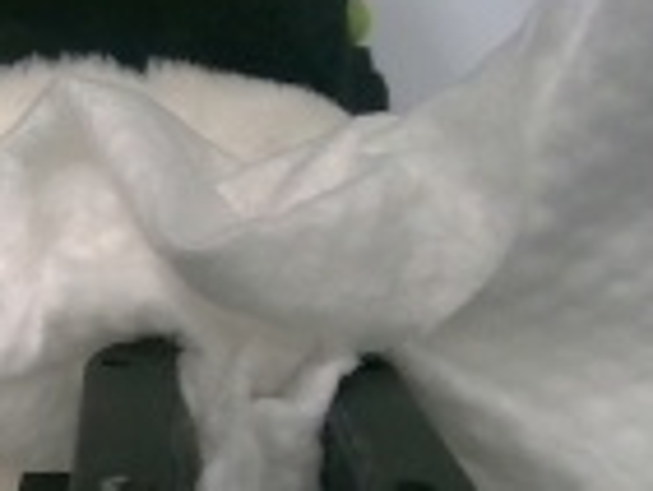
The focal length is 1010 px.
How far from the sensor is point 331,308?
0.300 feet

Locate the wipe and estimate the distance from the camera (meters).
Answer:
(581, 182), 0.088 meters

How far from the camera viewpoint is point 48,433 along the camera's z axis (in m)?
0.099

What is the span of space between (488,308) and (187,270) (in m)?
0.028

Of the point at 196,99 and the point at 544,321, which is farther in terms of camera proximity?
the point at 196,99

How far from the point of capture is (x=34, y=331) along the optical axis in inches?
3.67

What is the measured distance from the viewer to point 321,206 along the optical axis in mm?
85

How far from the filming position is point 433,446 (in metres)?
0.082

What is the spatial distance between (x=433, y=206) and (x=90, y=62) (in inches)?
2.57

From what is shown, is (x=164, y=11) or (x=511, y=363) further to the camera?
(x=164, y=11)

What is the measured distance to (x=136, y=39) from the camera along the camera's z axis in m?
0.138

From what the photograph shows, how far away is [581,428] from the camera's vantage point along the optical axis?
98mm

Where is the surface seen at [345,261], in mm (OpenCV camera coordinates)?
(1, 1, 88)

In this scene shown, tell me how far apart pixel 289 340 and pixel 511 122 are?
2.7 centimetres

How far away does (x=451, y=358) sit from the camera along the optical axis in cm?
9.8

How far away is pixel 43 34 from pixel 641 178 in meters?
0.082

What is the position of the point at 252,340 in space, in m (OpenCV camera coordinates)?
(-0.007, 0.009, 0.096)
